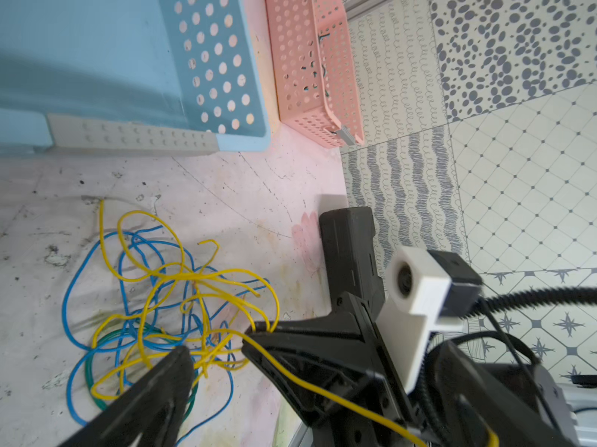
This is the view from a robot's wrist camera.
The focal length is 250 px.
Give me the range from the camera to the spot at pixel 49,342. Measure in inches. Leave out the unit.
5.9
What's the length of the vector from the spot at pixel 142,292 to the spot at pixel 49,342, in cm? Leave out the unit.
5.2
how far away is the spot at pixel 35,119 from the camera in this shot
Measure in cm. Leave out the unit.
9.1
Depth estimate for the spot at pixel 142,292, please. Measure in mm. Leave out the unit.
195
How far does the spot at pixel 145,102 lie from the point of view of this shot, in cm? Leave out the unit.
21.0
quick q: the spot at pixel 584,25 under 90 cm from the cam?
Yes.
